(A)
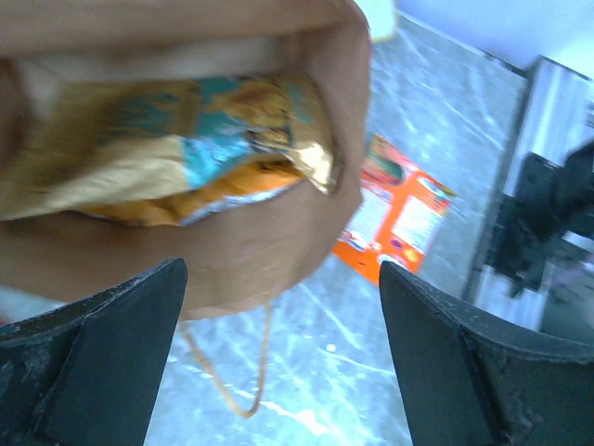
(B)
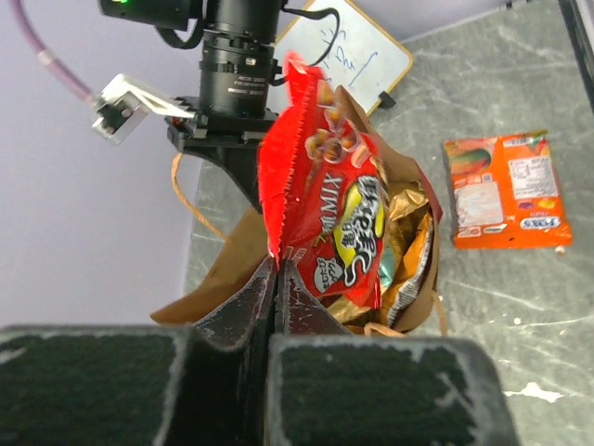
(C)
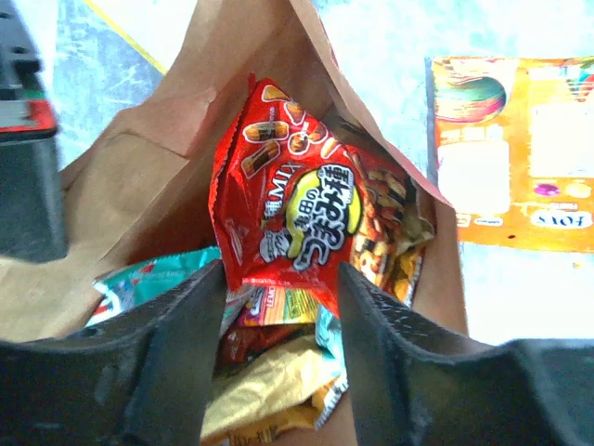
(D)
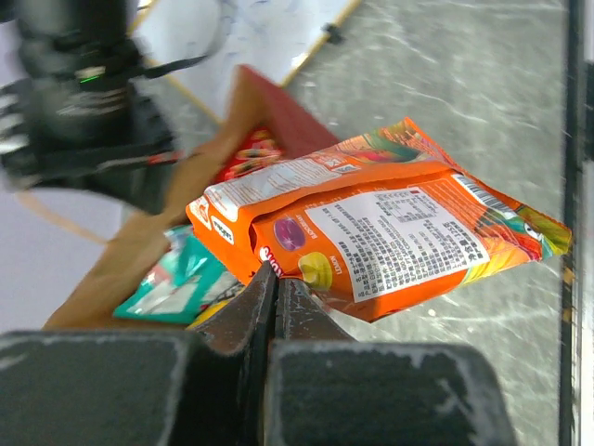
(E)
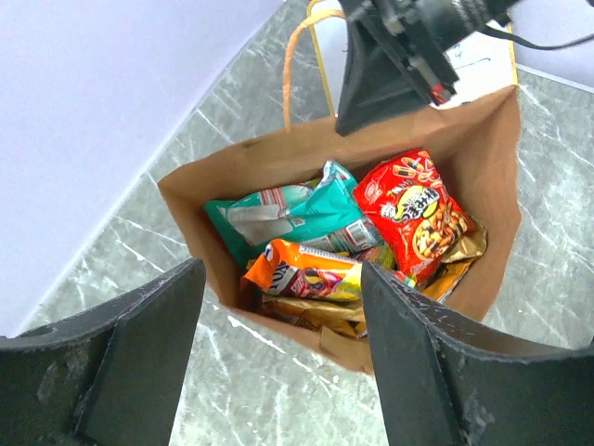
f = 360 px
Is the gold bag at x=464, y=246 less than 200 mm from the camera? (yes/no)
no

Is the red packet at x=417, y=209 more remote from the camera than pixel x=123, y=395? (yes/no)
yes

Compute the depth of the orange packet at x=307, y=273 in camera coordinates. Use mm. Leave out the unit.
316

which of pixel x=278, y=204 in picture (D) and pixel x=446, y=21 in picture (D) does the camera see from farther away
pixel x=446, y=21 in picture (D)

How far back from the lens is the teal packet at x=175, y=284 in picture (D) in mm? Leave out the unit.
371

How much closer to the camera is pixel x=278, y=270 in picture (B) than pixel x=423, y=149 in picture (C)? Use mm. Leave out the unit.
226

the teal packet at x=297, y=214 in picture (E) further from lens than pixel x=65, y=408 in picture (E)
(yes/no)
yes

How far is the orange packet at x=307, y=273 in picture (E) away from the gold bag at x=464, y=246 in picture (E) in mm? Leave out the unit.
156

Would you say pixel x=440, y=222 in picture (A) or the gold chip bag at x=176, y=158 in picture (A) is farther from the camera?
pixel x=440, y=222 in picture (A)

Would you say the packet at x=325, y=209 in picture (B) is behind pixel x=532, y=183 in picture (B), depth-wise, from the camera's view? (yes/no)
no

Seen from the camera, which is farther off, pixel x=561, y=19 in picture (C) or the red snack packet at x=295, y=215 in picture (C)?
pixel x=561, y=19 in picture (C)

